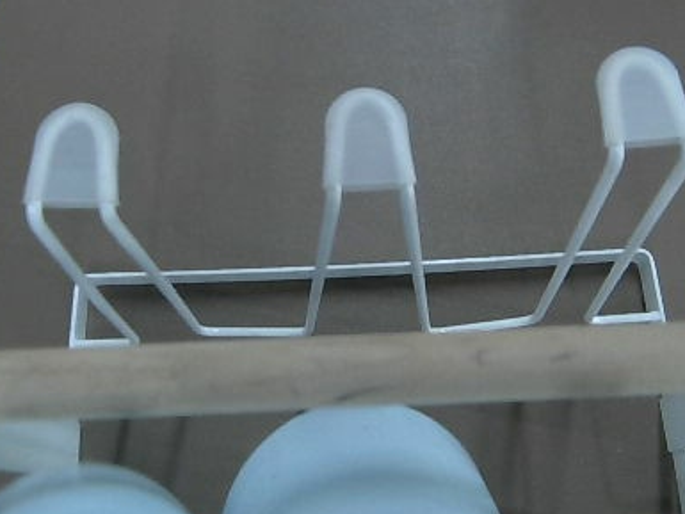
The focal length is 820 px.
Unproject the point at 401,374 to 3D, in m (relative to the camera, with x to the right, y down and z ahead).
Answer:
(0.011, 0.021, 0.152)

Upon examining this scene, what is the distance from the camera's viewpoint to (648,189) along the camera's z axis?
0.343 metres

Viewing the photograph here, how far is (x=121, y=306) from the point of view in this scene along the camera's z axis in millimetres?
333

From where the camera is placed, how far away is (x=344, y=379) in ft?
0.500

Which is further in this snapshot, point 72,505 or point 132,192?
point 132,192

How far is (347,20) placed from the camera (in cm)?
36.9

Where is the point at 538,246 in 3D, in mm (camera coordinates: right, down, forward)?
(80, -4, 338)

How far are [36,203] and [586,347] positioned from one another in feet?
0.398

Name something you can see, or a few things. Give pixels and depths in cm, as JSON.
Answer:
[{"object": "wooden dowel", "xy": [312, 363], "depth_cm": 15.3}]

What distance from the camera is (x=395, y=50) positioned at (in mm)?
364

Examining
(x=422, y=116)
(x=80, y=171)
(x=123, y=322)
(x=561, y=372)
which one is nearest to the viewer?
(x=561, y=372)

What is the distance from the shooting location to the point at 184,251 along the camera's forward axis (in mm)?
342

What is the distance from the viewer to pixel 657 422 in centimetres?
31.8

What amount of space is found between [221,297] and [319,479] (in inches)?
6.38

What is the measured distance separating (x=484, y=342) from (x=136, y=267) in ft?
0.710

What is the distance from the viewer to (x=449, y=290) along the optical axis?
33.4 cm

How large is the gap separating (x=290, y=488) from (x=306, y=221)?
173mm
